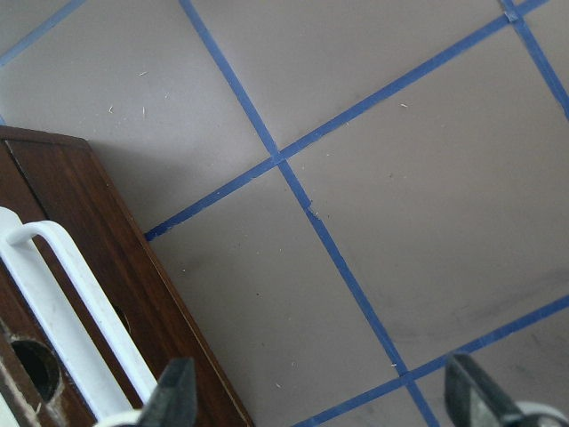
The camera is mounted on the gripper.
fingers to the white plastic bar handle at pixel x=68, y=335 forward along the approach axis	10 cm.
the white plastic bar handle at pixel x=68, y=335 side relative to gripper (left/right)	Left.
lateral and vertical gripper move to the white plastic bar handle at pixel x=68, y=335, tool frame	15 cm to the left; 3 cm down.
